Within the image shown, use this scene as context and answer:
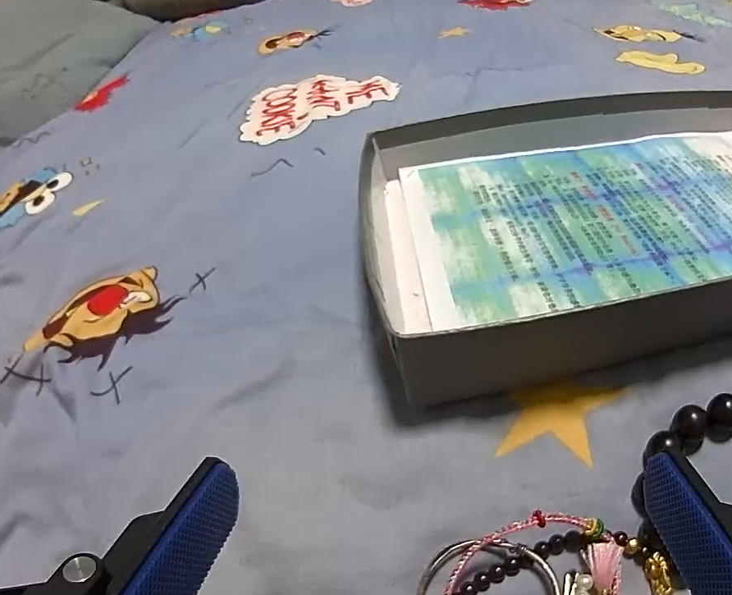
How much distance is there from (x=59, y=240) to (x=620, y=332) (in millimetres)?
399

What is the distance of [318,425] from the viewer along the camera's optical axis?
0.189 metres

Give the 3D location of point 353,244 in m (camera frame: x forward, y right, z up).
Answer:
(0.273, -0.007, 0.028)

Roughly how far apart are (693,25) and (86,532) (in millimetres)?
867

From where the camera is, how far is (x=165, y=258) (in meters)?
0.311

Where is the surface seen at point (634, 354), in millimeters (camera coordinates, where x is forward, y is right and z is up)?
(171, 101, -21)

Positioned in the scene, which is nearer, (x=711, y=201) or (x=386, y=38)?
(x=711, y=201)

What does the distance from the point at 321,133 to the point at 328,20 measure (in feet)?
1.570

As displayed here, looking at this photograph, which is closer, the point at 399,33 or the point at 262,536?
the point at 262,536

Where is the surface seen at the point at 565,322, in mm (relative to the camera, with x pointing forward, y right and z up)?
(155, 64, -8)

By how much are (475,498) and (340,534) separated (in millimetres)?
48

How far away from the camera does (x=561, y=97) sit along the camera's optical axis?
38.2cm

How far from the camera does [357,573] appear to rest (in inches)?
5.92

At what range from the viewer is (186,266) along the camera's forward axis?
0.300 metres

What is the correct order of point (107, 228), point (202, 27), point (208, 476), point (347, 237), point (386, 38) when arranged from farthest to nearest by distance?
point (202, 27)
point (386, 38)
point (107, 228)
point (347, 237)
point (208, 476)

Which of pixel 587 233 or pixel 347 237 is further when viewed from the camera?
pixel 347 237

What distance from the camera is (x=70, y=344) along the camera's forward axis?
243 millimetres

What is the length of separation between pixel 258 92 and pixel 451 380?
1.465ft

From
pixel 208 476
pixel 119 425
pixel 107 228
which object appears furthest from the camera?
pixel 107 228

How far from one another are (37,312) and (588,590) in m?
0.346

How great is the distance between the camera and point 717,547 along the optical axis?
0.207 ft

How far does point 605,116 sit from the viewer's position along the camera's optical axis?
0.298 meters

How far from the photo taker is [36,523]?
0.589 feet
